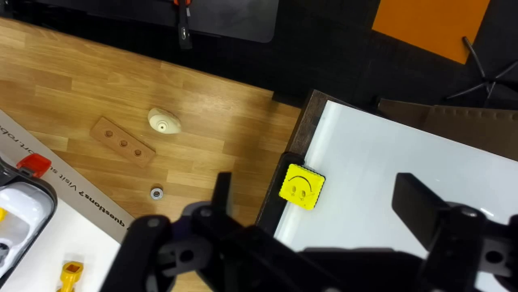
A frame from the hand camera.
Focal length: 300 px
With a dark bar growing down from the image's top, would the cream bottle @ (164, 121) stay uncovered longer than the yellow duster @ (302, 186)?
No

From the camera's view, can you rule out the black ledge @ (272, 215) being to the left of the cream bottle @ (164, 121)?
Yes

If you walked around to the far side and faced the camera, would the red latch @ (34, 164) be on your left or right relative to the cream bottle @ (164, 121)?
Right

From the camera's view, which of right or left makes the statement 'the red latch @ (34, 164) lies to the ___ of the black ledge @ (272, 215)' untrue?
Right

